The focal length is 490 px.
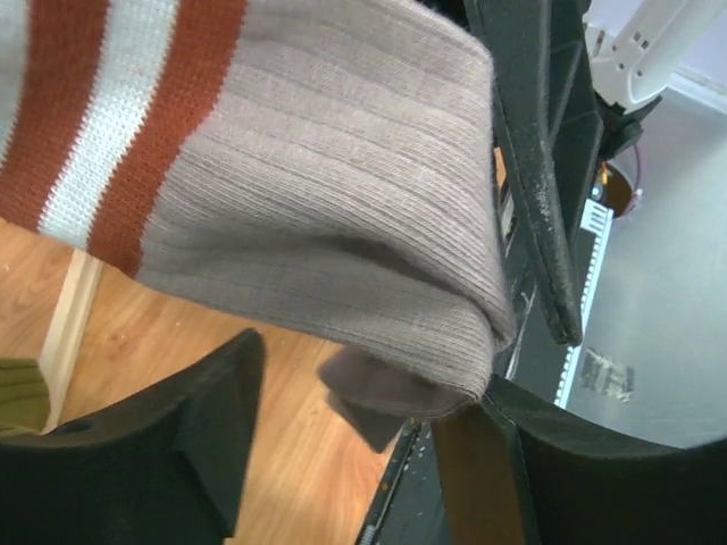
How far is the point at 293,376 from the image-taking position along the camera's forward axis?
18.32 inches

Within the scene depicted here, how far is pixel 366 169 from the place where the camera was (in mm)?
81

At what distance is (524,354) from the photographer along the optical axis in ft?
1.712

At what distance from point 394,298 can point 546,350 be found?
1.604 feet

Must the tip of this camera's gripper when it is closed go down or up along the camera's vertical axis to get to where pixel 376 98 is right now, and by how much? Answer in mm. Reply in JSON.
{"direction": "up", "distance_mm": 50}

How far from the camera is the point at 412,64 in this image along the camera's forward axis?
0.085m

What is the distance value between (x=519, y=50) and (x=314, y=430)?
40.7cm

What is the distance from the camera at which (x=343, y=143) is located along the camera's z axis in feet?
0.270

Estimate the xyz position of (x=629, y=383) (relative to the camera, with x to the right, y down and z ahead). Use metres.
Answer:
(0.283, 0.118, 0.532)

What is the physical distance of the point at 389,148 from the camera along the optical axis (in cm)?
8.2

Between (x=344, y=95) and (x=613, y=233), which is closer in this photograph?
(x=344, y=95)

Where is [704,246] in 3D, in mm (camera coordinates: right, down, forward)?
(433, -32, 640)

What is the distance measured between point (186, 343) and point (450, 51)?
0.428 meters

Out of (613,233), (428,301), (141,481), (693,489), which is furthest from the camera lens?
(613,233)

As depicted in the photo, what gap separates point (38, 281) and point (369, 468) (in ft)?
1.185

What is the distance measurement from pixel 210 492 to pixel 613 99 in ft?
1.764

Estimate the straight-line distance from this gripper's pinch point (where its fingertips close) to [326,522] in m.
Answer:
0.333

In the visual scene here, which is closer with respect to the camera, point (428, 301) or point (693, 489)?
point (693, 489)

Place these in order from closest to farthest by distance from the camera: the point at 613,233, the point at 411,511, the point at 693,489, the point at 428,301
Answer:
the point at 693,489 < the point at 428,301 < the point at 411,511 < the point at 613,233

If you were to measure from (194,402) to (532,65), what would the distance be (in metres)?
0.088

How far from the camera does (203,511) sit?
0.093 meters

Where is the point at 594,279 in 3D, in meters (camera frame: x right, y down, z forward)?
(0.268, 0.009, 0.582)

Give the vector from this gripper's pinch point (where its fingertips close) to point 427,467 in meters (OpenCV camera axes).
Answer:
(0.067, 0.161, 0.306)

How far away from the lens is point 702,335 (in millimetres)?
579

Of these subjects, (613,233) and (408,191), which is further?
(613,233)

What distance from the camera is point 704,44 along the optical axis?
74.1 centimetres

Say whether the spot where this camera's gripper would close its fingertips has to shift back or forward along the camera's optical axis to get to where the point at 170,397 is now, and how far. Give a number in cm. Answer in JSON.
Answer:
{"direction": "back", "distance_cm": 6.1}
